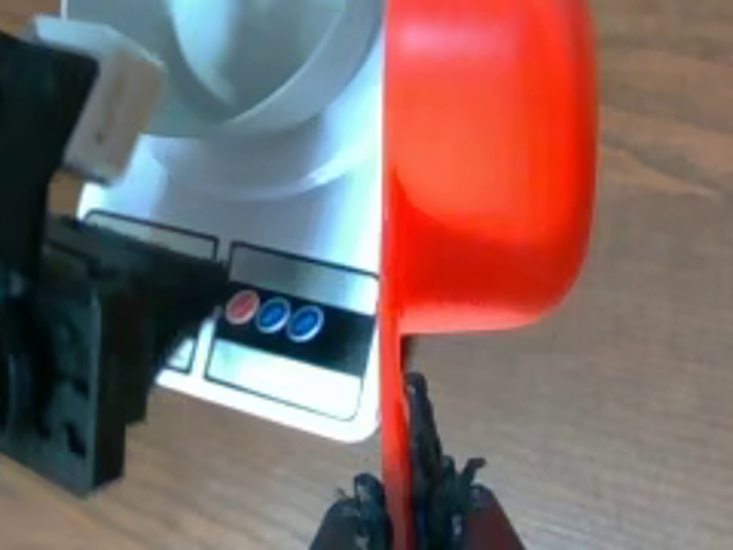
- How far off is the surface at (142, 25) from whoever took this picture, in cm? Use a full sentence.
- From the lens, the surface at (142, 25) is about 38.7cm away.
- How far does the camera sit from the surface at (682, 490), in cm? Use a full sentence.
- The depth of the surface at (682, 490) is 33.1cm.
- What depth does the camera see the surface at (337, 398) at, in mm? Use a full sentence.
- Seen from the camera, the surface at (337, 398) lies at a depth of 369mm.
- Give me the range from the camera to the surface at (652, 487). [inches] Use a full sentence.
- The surface at (652, 487) sits 13.2in from the camera.
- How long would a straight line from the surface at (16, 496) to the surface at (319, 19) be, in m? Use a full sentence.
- The distance from the surface at (16, 496) to the surface at (319, 19) is 0.242m.
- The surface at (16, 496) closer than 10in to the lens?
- No
